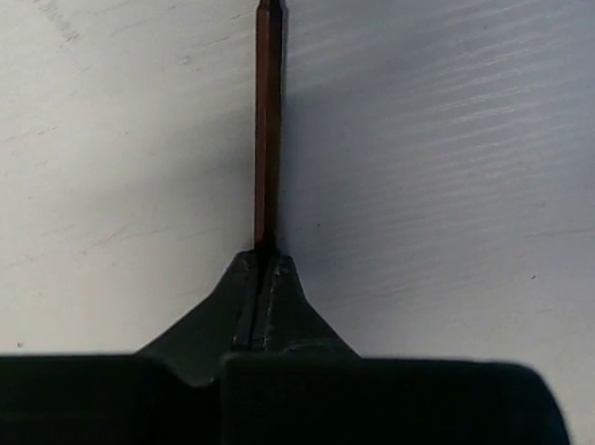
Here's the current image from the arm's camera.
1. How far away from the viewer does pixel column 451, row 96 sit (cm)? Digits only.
12.3
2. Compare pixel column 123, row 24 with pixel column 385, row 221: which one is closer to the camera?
pixel column 123, row 24
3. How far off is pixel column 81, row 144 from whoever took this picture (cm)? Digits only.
13.6
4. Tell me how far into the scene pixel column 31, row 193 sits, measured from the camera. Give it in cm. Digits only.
14.4
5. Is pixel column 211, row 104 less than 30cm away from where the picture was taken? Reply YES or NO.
YES
